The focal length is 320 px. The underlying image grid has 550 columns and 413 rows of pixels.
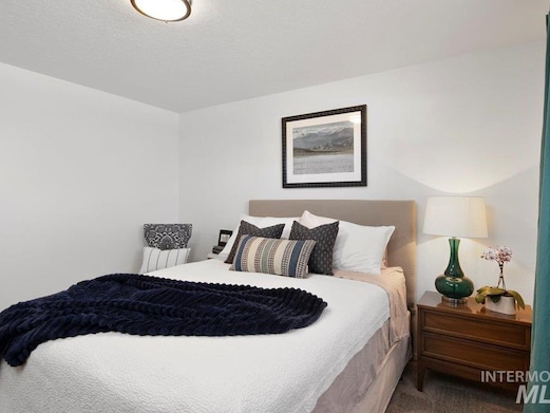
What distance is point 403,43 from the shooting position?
7.50 feet

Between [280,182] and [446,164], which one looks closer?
[446,164]

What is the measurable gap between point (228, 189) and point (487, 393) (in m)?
2.95

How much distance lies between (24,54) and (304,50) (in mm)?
2164

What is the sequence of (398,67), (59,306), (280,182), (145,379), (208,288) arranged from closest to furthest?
(145,379), (59,306), (208,288), (398,67), (280,182)

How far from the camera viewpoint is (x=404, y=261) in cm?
262

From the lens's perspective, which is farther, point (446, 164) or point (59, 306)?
point (446, 164)

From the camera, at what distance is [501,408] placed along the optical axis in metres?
1.97

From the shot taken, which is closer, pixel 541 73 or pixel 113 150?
pixel 541 73

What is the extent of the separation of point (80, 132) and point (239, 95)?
5.41ft

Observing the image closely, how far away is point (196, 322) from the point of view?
52.8 inches

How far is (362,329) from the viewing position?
156 cm

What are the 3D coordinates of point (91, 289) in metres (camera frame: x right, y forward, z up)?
(-1.08, 1.84, -0.49)

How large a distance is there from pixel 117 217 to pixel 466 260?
134 inches

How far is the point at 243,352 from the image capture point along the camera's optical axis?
1137 mm

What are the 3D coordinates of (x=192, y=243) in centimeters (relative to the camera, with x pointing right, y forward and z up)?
(-106, 405, -48)

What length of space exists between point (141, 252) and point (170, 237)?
47cm

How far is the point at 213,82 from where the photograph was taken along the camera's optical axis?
10.0 ft

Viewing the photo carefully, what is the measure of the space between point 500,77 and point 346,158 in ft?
4.21

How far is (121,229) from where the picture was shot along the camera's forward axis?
3.53m

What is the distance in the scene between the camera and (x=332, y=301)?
5.66 feet

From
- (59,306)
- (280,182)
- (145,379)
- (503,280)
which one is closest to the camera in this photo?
(145,379)

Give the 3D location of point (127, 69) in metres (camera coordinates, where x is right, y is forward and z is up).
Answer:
(-1.28, 2.73, 1.18)
